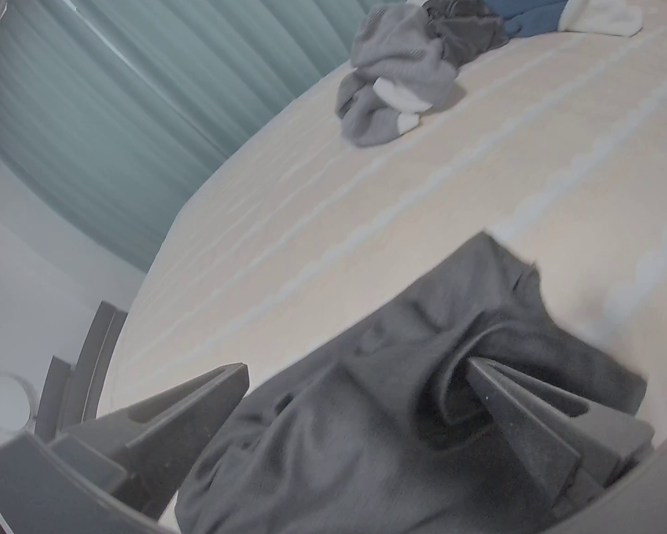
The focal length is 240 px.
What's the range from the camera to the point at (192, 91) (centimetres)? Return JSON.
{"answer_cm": 106.0}

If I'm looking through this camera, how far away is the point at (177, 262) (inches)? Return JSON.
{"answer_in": 23.4}

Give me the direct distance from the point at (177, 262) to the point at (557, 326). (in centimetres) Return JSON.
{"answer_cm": 73.9}

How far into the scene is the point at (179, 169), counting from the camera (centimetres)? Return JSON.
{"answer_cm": 141.7}

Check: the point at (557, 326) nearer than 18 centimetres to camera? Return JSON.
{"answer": true}

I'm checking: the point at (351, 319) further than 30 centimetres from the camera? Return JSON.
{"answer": false}

